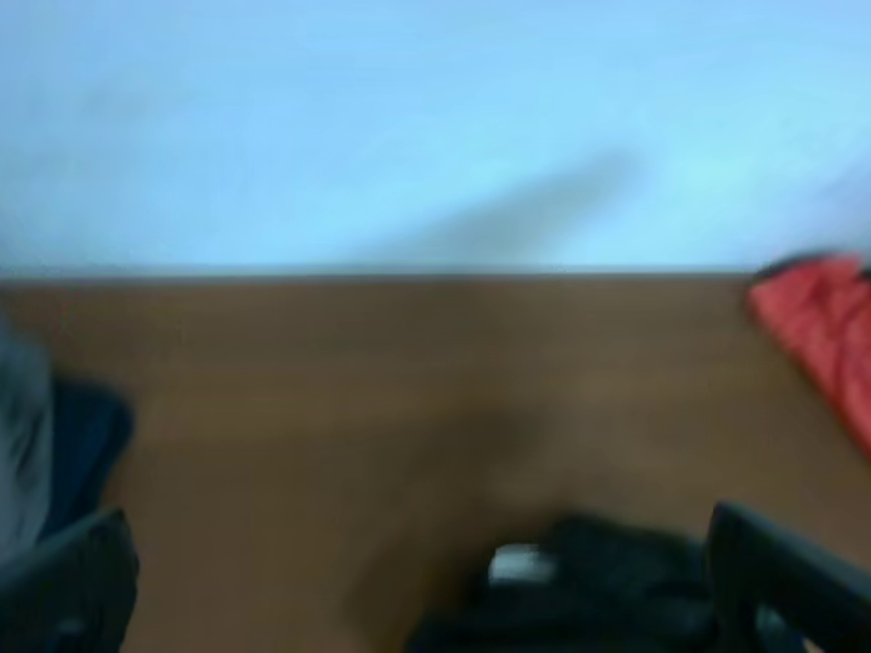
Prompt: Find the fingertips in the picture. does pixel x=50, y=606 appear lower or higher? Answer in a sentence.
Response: Pixel x=50, y=606 is lower in the picture.

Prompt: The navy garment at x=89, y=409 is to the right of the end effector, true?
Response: No

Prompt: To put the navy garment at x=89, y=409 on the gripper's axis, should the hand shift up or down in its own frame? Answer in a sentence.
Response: To aim directly at the navy garment at x=89, y=409, the end effector must shift, in its own frame, down.

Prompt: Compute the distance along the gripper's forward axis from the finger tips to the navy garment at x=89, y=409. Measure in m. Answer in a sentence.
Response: The approach depth from the fingertips to the navy garment at x=89, y=409 is about 0.253 meters.

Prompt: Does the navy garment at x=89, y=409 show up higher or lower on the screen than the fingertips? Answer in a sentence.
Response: The navy garment at x=89, y=409 is higher in the image.

